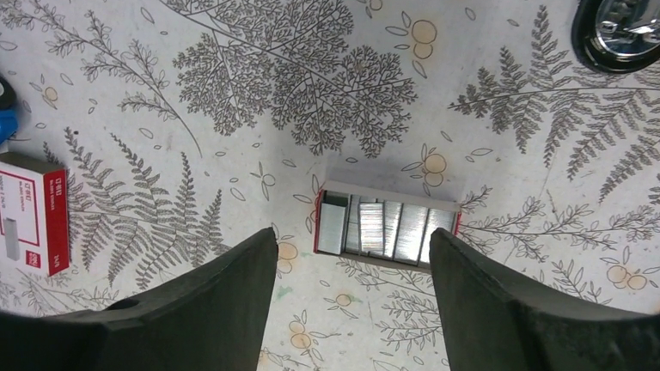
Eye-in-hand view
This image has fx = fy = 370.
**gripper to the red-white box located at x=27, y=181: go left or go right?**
Left, I think.

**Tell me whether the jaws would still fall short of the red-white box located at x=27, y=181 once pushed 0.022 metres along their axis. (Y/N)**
Y.

